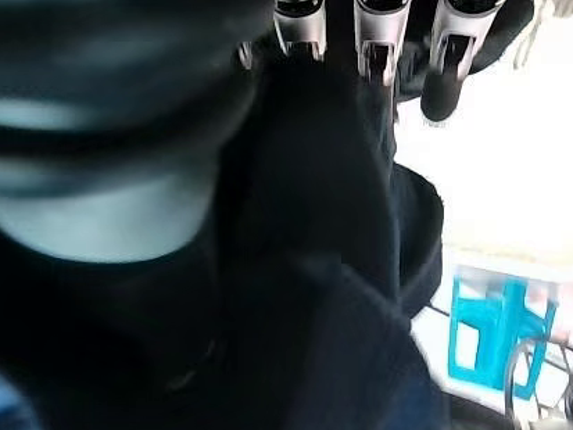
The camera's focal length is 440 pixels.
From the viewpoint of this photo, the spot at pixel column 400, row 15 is 12.7 centimeters away.
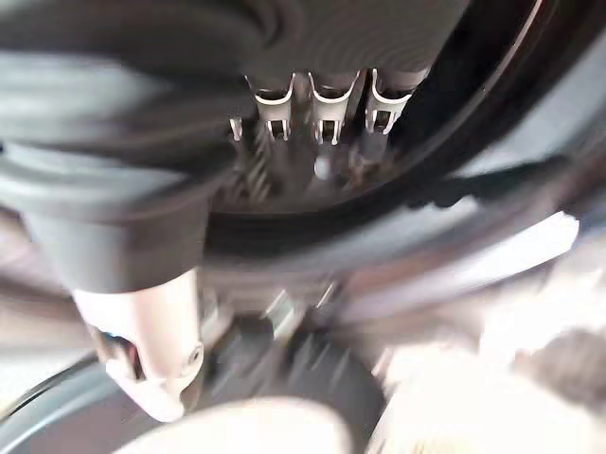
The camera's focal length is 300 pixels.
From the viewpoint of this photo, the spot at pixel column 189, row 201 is 6.6 centimeters away.
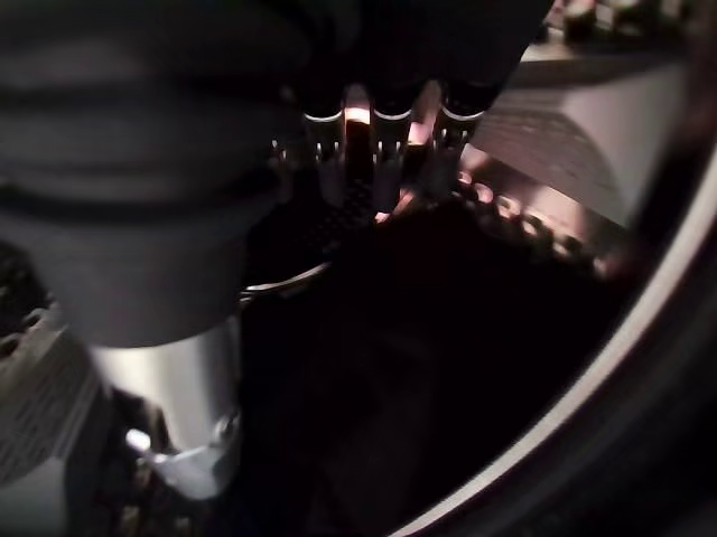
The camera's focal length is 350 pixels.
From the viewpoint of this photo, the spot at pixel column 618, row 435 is 11.1 centimeters away.
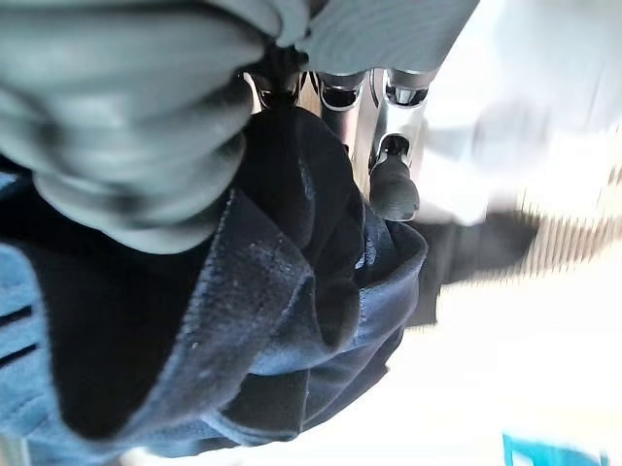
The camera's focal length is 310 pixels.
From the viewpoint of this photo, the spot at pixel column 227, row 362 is 6.2 centimeters away.
